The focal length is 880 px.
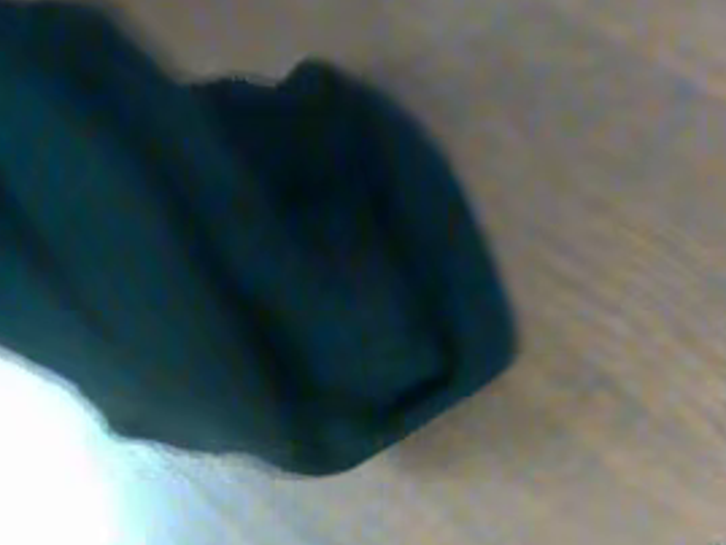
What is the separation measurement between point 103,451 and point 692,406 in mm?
245

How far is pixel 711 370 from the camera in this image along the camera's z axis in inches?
11.94

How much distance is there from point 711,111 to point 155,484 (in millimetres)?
269

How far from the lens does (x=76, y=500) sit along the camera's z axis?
38.5 cm

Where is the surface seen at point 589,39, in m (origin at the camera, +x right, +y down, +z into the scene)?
(0.090, -0.093, 0.350)

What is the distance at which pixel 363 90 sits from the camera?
0.380 m

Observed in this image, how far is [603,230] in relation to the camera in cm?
32.9

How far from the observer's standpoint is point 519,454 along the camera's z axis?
0.320 meters

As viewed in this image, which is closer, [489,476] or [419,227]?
[489,476]

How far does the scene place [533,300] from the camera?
33.2 cm

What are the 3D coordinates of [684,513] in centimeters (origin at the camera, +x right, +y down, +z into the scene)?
(10.8, 8.2, 29.5)

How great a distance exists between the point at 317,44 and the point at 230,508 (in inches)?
8.15

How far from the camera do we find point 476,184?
35.3 centimetres

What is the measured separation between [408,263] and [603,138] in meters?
0.089

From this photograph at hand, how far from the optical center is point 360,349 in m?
0.310

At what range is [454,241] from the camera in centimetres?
34.3

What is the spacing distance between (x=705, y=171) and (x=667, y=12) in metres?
0.068

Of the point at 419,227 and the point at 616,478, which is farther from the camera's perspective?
the point at 419,227

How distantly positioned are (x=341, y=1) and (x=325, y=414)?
19.6 cm

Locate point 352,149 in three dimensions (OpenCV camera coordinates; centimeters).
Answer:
(-0.4, -4.9, 35.5)
